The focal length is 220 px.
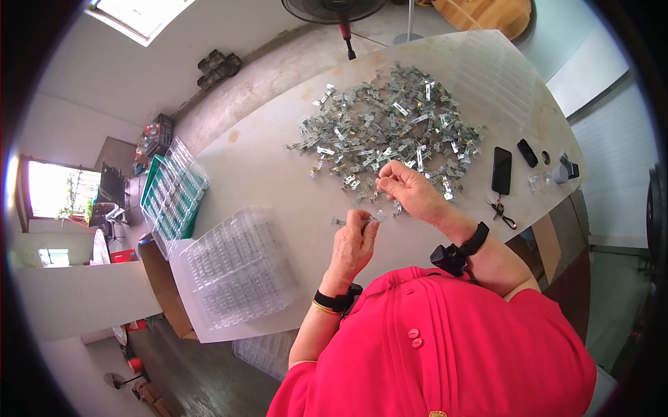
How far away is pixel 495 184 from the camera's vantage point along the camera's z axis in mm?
583

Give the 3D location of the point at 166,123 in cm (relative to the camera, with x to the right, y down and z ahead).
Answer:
(-218.0, -118.0, 187.9)

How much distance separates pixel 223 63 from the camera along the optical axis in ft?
5.435

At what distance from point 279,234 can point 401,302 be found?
571 mm

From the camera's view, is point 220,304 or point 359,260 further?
point 220,304

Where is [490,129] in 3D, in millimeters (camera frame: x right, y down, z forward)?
(546, -312, 577)

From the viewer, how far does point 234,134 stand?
82.6cm

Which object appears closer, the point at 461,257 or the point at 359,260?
the point at 461,257

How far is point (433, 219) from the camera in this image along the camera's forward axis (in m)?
0.308

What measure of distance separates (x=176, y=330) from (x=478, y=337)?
211.5 centimetres

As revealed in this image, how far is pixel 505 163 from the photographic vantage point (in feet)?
1.876

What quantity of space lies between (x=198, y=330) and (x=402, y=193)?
44.82 inches

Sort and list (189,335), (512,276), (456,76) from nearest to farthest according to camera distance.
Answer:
(512,276)
(456,76)
(189,335)

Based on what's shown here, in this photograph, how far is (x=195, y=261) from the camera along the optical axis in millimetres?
704

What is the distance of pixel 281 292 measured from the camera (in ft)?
1.992

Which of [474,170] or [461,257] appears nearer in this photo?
[461,257]

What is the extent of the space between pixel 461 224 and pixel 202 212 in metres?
1.006

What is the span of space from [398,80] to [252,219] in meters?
0.714

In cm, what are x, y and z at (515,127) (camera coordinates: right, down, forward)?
(67.3, -33.8, 54.8)

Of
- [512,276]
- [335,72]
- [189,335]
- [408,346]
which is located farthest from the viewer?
[189,335]

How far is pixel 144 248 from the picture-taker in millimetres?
1424

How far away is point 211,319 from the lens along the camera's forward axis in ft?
2.203

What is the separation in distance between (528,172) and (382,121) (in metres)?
0.596
